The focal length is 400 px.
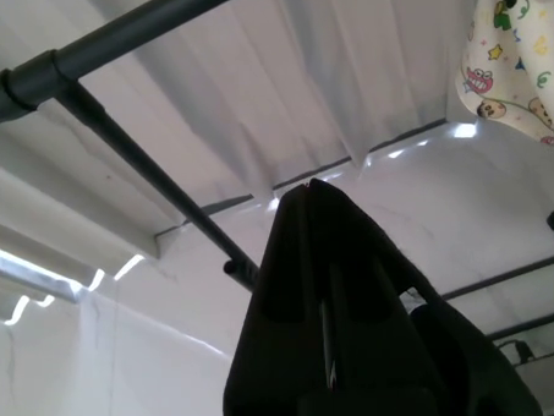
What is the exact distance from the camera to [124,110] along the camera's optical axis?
47.82 inches

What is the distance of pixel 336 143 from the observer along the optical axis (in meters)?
1.50

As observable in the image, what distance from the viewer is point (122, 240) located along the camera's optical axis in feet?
5.01

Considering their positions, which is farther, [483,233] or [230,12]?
[483,233]

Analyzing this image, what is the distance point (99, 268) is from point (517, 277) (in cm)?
152.5

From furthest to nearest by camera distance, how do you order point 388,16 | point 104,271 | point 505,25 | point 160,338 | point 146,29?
1. point 104,271
2. point 160,338
3. point 388,16
4. point 505,25
5. point 146,29

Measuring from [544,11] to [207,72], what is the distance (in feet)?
3.00

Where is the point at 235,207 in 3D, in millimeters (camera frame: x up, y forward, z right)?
(2, 1628, -170)

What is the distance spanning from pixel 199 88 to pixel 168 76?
0.12 meters

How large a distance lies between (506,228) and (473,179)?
0.20 metres

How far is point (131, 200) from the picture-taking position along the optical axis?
4.985 feet

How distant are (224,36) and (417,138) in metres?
0.79

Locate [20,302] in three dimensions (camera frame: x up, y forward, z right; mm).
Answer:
(-429, 1764, -1160)

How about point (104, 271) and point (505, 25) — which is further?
point (104, 271)

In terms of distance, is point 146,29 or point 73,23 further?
point 73,23

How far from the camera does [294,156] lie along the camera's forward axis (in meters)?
1.54

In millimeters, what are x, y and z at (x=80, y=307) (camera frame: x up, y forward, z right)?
(-423, 1664, -835)

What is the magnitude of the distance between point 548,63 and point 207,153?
1047mm

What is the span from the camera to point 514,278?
3.747 ft

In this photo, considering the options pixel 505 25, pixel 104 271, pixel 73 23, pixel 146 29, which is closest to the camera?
pixel 146 29

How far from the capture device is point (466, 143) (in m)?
1.40

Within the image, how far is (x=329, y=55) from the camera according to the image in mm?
1201

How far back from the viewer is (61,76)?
301 mm
